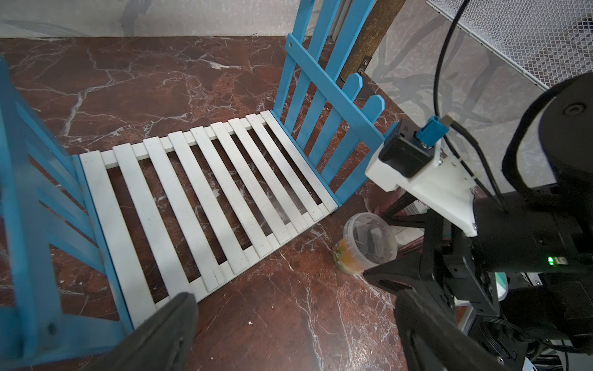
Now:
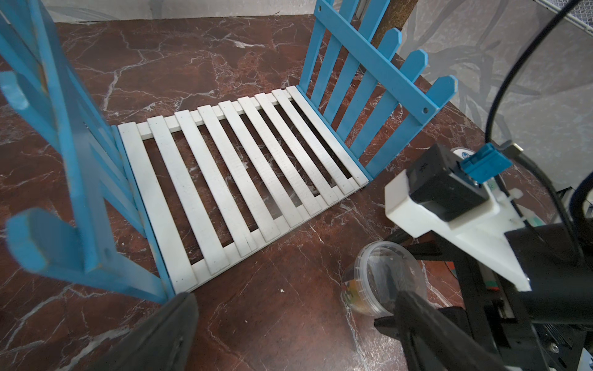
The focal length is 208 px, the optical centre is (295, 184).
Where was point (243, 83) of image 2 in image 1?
[218, 106]
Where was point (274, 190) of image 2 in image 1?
[244, 220]
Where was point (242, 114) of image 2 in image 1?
[214, 140]
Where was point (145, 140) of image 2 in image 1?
[109, 169]
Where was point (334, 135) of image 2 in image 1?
[306, 161]
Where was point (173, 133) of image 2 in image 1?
[141, 160]
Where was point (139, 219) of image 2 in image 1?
[98, 257]
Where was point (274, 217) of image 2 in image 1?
[244, 247]
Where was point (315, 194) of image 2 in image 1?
[285, 221]
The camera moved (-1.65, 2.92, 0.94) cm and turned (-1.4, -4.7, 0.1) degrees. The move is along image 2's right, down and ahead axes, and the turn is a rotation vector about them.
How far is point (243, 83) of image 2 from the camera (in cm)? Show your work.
Match in image 1: (218, 106)
Lens distortion: small, but non-square pixels can throw off triangulation
Depth ~ 38.1 cm
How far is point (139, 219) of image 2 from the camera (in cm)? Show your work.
Match in image 1: (98, 257)
Lens distortion: small
With the camera's turn undone = (98, 257) rotated by (1.4, 4.7, -0.1) degrees = (130, 247)
Shift in y = 247 - 219 = 28 px
Pixels from centre = 247 - 184 = 63 px
Depth = (focal length * move down - pixels from centre * move ahead) / shift = (208 * 2.92 - 63 * 0.94) / 28 = (607.36 - 59.22) / 28 = 548.14 / 28 = 19.6 cm
